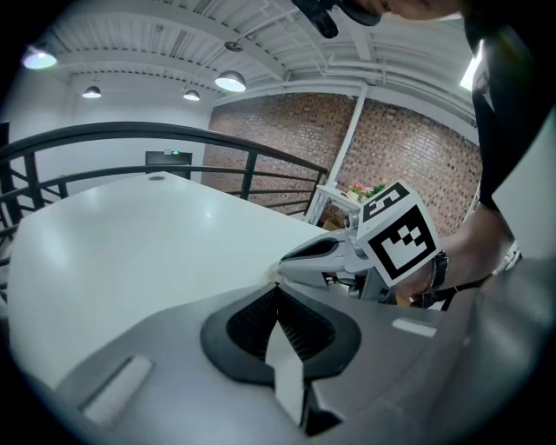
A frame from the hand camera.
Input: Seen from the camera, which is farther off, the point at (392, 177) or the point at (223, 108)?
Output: The point at (223, 108)
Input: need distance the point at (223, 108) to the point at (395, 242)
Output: About 19.2 ft
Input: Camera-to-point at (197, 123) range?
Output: About 13.1 ft
